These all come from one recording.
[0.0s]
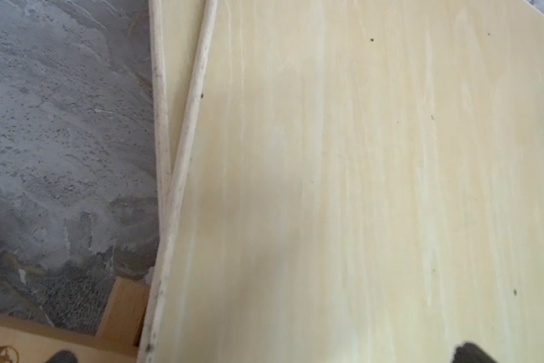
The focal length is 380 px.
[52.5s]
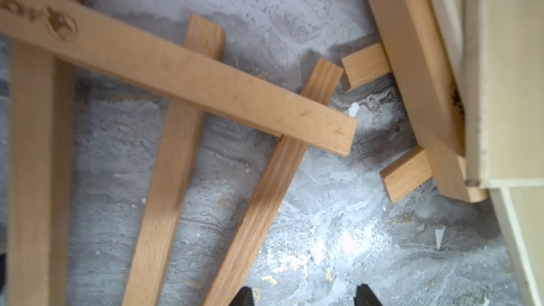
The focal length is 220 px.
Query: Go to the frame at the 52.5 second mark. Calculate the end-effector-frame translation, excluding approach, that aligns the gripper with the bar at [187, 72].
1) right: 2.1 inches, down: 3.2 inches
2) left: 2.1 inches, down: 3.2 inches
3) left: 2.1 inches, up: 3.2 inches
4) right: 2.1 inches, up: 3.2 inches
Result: 3) left: 2.1 inches, up: 3.2 inches
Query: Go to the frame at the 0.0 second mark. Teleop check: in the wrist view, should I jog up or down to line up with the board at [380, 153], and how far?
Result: up: 0.3 inches
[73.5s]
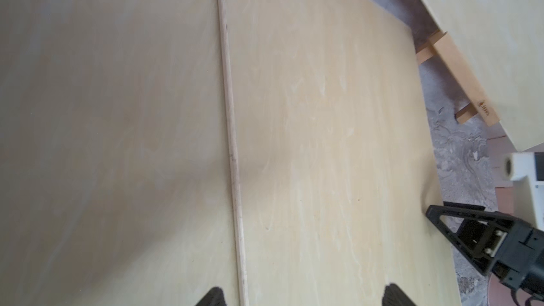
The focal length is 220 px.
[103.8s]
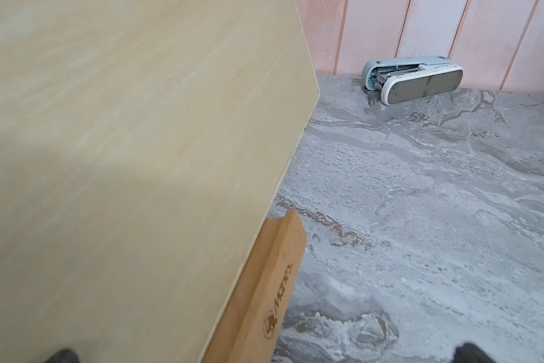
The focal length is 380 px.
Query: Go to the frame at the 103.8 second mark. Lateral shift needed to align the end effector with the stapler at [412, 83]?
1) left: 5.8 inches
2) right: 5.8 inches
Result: 2) right: 5.8 inches
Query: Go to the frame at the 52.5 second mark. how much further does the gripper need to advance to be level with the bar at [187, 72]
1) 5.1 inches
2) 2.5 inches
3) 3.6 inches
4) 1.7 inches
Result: 4) 1.7 inches
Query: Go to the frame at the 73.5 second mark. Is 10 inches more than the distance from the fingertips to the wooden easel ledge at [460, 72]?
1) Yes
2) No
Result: 2) No
